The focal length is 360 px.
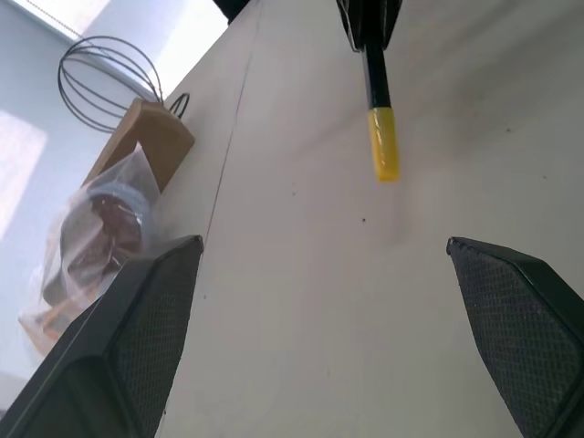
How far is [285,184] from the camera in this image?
279 millimetres

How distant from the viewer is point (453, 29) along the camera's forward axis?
0.693ft

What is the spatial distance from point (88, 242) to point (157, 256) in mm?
336

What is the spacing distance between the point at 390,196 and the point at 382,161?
3.3 cm

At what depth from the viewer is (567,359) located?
6.0 cm

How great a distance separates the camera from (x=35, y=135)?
33.23 inches

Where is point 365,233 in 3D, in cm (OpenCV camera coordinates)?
(3.8, 0.7, 19.2)

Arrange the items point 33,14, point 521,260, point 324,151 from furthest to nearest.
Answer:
point 33,14, point 324,151, point 521,260

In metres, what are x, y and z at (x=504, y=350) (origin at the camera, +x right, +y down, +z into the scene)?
(0.045, 0.028, 0.076)

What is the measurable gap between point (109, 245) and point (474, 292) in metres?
0.350

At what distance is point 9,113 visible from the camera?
825 mm

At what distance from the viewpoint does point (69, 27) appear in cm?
107.1

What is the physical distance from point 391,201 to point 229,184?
21.1cm

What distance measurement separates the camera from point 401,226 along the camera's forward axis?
0.577ft

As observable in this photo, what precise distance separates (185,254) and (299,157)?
202mm

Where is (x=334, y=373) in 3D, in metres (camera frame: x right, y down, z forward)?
(0.019, 0.072, 0.169)

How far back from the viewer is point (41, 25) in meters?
0.979

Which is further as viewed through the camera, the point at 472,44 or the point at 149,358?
the point at 472,44

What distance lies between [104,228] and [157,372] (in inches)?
13.08

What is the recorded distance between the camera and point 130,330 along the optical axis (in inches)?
2.39

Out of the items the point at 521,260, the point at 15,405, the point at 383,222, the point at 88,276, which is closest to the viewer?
the point at 15,405

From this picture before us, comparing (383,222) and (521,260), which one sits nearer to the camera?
(521,260)
